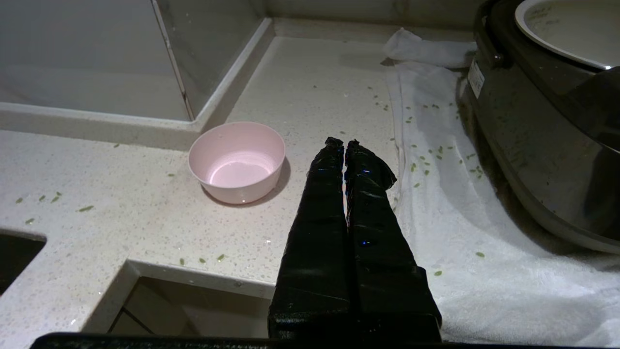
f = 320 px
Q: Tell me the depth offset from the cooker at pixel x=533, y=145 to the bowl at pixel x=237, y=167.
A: around 4.3 in
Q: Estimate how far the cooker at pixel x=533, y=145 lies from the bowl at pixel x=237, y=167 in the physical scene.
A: around 13.5 in
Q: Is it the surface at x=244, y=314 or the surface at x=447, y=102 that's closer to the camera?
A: the surface at x=244, y=314
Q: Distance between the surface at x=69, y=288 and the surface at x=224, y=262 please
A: around 6.1 in
